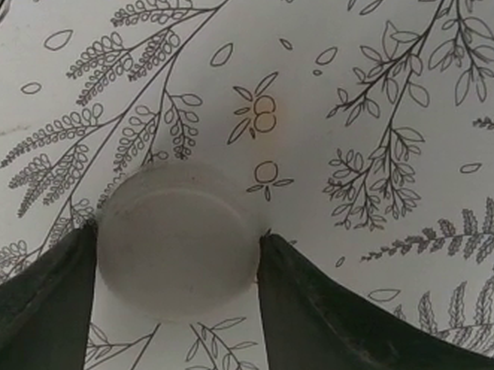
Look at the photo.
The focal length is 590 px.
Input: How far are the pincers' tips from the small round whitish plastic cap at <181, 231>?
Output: The small round whitish plastic cap at <181, 231> is 8 millimetres away.
